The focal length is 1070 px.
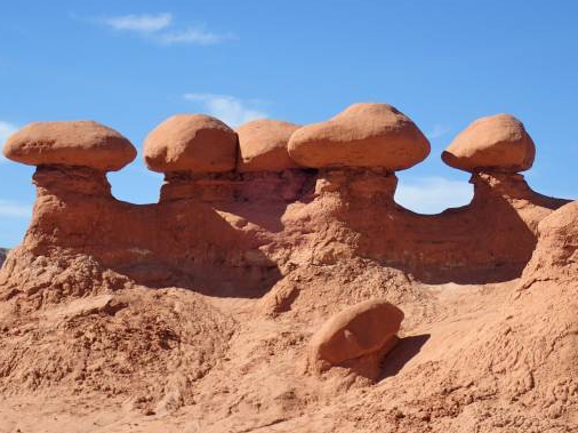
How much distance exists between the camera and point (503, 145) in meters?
15.4

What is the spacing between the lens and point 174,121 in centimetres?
1610

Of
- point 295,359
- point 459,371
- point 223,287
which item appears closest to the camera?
point 459,371

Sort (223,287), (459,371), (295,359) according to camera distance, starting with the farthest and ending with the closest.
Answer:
1. (223,287)
2. (295,359)
3. (459,371)

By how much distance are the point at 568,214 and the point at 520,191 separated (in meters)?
4.69

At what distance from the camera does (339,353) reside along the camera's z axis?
12.2 meters

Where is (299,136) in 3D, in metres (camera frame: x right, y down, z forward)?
(0.15, -1.12, 14.97)

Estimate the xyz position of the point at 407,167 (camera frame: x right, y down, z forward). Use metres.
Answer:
(1.69, -0.70, 15.35)

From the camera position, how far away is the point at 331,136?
14.8 metres

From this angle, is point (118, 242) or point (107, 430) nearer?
point (107, 430)

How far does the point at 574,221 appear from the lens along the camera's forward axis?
10.9m

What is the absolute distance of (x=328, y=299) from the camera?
1435 cm

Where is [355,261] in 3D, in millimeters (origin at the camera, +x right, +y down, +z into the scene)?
(925, 617, 14844)

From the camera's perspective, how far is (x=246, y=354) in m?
13.3

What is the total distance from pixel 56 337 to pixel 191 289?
7.16 ft

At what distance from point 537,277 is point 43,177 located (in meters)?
7.28

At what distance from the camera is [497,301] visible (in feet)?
45.6

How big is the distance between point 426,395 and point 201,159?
20.6 ft

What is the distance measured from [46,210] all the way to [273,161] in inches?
132

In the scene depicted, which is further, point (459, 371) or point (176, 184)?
point (176, 184)

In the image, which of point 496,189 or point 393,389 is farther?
point 496,189

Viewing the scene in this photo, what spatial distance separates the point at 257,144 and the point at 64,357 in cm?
437

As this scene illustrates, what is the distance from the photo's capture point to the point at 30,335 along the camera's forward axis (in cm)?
1379
